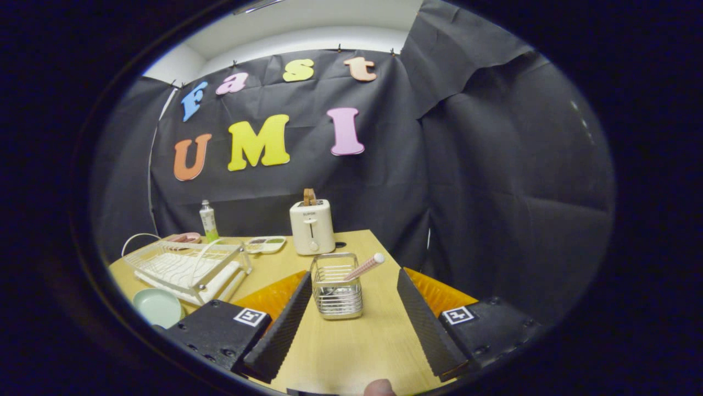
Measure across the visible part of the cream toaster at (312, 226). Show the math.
True size ≈ 11.8 cm
Edges: (291, 230), (332, 224)
Size in the image = √((332 − 291)² + (230 − 224)²) = 41 px
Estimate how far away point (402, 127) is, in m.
0.832
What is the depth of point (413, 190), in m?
0.875
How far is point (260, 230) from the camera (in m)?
0.760
